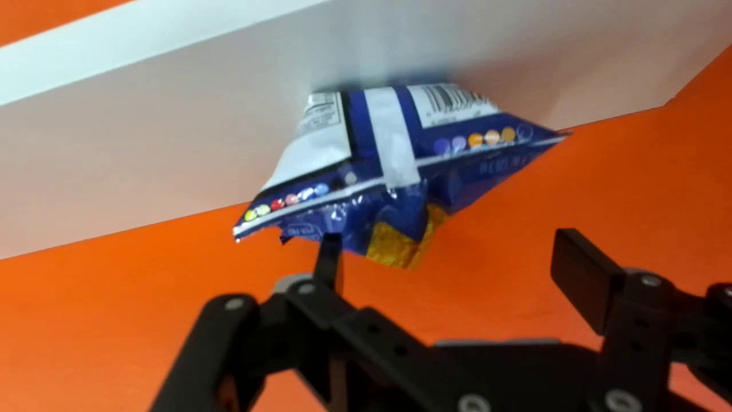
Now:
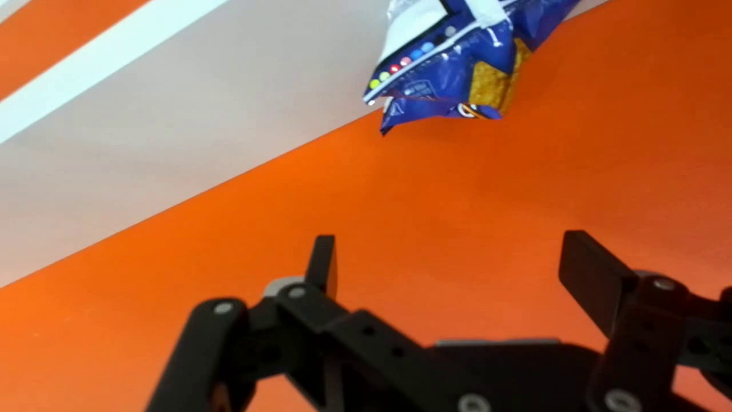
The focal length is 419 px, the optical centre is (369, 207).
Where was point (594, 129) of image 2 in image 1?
[520, 268]
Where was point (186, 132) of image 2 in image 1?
[28, 190]
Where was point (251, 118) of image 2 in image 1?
[122, 185]
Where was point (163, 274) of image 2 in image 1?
[5, 331]
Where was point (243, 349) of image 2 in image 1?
on the gripper
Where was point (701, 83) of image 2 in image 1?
[640, 243]
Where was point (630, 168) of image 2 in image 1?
[551, 324]
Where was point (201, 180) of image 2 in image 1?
[68, 232]
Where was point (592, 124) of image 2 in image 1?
[519, 262]
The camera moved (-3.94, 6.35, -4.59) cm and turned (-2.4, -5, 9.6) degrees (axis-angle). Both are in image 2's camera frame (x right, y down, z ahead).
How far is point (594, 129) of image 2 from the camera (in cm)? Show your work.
Match in image 1: (520, 268)
Lens distortion: small
Corrected for the turn = (520, 268) rotated by (2.4, 5, -9.6) degrees = (569, 222)
Shift in y = 222 − 129 = 93 px
Pixels from centre = 222 − 207 = 15 px
Depth = (focal length × move down − pixels from centre × move ahead) / shift = (419 × 6.35 − 15 × (-4.59)) / 93 = (2660.65 − (-68.85)) / 93 = 2729.5 / 93 = 29.3 cm
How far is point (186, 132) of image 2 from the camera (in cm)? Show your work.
Match in image 1: (28, 190)
Lens distortion: small
Corrected for the turn = (28, 190) rotated by (2.4, 5, -9.6) degrees = (85, 225)
Shift in x = 85 − 186 = -101 px
Pixels from centre = 85 − 369 = -284 px
Depth = (focal length × move right − pixels from centre × move ahead) / shift = (419 × (-3.94) − (-284) × (-4.59)) / (-101) = (-1650.86 − 1303.56) / (-101) = -2954.42 / (-101) = 29.3 cm
